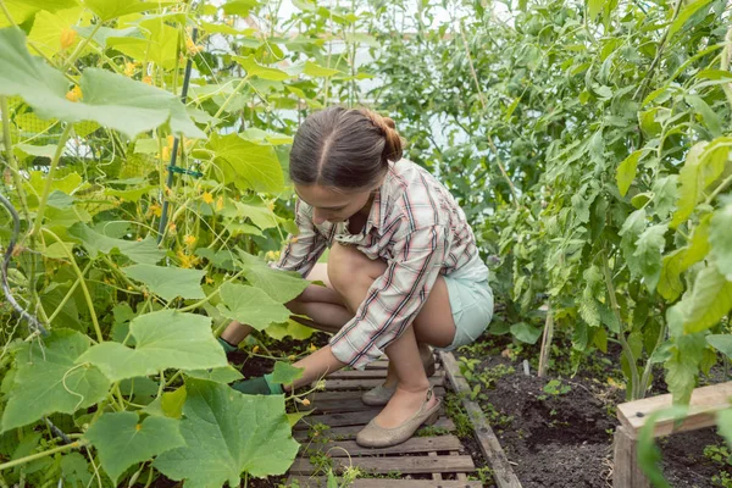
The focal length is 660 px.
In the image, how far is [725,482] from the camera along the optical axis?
70.6 inches

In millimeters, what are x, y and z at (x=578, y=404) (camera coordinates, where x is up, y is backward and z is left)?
(-563, -2334, -748)

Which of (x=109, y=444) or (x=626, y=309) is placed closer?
(x=109, y=444)

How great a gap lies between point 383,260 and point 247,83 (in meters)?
0.68

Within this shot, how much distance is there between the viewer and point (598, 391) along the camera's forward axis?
244 centimetres

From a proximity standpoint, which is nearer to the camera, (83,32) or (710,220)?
(710,220)

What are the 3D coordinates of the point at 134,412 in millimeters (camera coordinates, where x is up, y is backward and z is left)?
(-300, -1181, 411)

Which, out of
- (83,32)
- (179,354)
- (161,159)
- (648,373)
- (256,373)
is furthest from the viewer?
(256,373)

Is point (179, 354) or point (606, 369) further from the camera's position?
point (606, 369)

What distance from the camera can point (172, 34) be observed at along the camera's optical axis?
158 cm

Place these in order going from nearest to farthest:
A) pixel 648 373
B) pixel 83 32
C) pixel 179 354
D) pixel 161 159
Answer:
pixel 179 354, pixel 83 32, pixel 161 159, pixel 648 373

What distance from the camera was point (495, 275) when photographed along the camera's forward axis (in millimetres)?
2951

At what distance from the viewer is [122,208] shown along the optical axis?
1.92 metres

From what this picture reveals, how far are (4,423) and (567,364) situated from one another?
7.03 feet

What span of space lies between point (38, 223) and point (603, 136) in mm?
1351

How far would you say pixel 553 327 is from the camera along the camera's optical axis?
8.30ft

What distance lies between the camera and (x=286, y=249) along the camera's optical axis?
87.7 inches

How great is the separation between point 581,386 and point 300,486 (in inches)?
46.9

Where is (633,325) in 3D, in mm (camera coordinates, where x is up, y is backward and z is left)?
(-225, -1846, -744)

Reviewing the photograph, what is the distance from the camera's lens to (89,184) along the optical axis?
1775 millimetres

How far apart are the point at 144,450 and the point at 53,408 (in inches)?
6.5

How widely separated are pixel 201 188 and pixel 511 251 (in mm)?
1503

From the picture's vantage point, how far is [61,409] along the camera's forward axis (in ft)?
3.58
